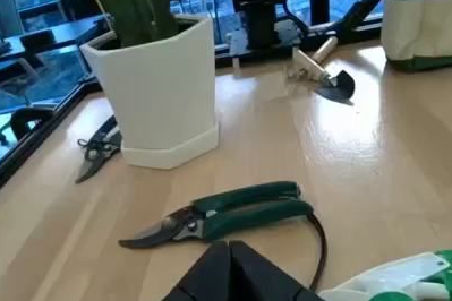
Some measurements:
Looking at this photo, which direction (right or left) should the gripper shift to avoid the cactus seen at <136, 3>?
Right.
To reach the white hexagonal pot seen at <156, 76>, which vertical direction in the picture must the cactus seen at <136, 3> travel?
Down.
Advancing 6 inches: do the gripper fingertips pass the white hexagonal pot seen at <156, 76>? Write 1 for yes and 0 for no.
0
Which side of the gripper jaws is the white hexagonal pot seen at <156, 76> on in the image, right or left?
Left.
